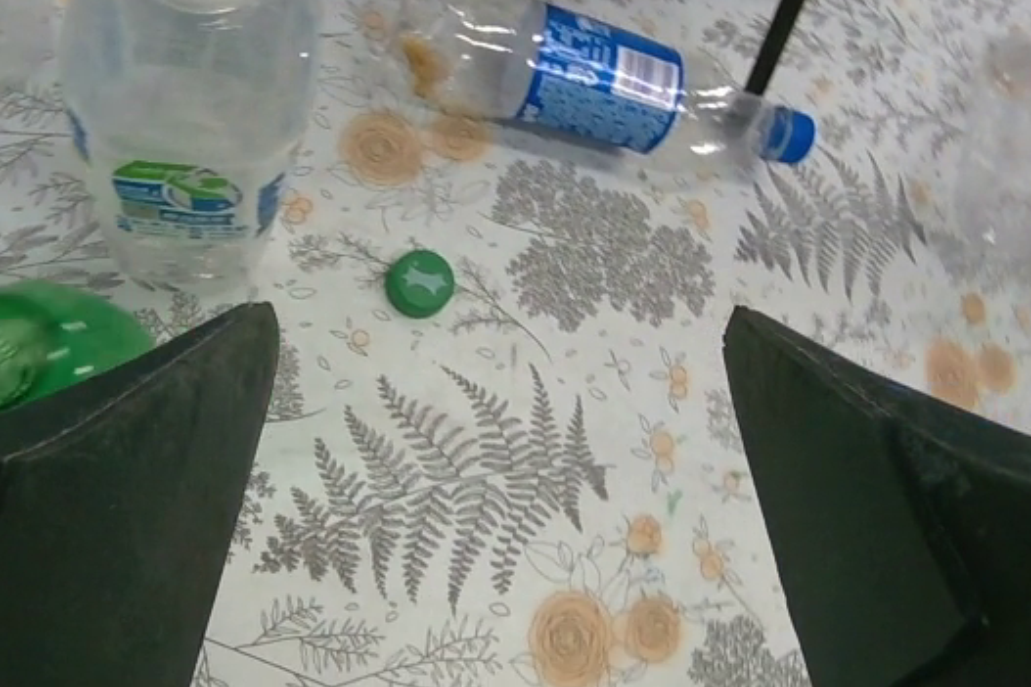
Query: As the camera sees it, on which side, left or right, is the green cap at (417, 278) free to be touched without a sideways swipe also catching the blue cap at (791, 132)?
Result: left
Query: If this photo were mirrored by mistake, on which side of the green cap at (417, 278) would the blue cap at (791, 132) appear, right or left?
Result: left
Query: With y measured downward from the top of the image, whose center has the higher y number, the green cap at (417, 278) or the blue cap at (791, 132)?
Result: the green cap
